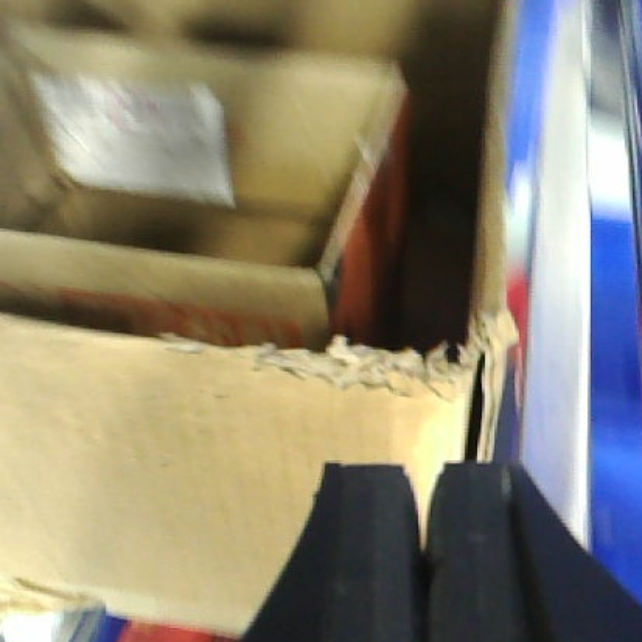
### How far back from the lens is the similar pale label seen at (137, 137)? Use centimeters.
~43.8cm

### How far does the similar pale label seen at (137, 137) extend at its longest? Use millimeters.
~107mm

